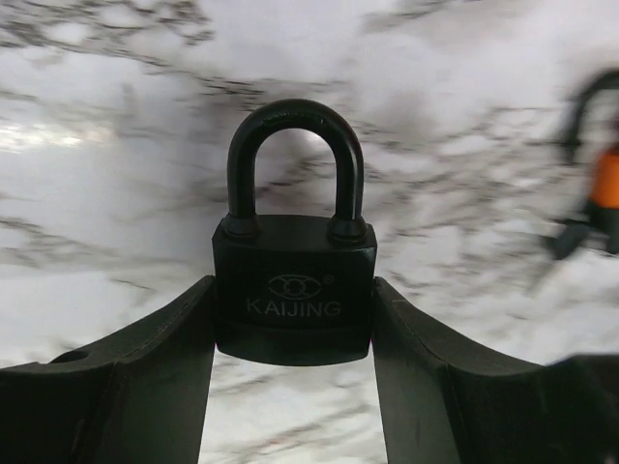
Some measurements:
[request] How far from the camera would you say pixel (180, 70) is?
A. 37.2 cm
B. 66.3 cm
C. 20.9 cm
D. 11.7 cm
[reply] D. 11.7 cm
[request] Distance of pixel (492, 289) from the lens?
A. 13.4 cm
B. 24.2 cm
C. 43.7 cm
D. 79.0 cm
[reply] B. 24.2 cm
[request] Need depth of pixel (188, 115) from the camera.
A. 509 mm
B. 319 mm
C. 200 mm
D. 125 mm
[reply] D. 125 mm
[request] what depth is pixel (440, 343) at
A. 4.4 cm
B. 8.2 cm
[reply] B. 8.2 cm
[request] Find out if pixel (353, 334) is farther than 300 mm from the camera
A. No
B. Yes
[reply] A. No
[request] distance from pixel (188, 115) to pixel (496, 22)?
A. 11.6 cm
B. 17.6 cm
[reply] A. 11.6 cm
